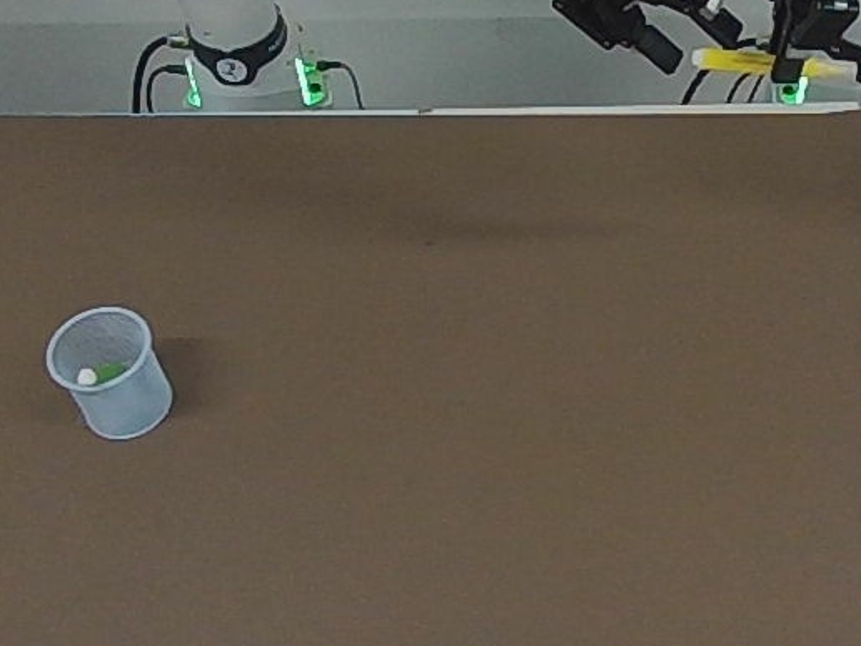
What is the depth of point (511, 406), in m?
1.010
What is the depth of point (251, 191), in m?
1.167
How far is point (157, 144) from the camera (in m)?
1.206
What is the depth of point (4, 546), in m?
0.918
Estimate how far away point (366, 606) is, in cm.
89.0
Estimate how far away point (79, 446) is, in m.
0.972
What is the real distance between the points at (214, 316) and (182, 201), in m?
0.169
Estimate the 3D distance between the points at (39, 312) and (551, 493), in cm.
56.5
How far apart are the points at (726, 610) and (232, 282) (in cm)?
60.7
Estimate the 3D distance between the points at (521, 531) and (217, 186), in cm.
55.0
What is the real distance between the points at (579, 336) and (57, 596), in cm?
53.5
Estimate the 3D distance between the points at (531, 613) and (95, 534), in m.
0.399
